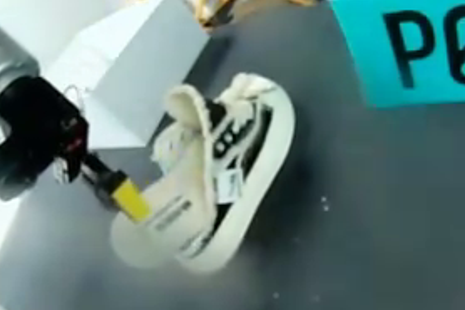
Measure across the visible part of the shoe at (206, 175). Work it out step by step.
Physical span ~ 13.3 cm
Edge pixels: (152, 152), (261, 199)
Span in the image = sqrt((261 - 152)**2 + (199 - 152)**2) = 119 px
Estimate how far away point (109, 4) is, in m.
1.833
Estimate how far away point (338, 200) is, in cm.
35.0
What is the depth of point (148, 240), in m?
0.326
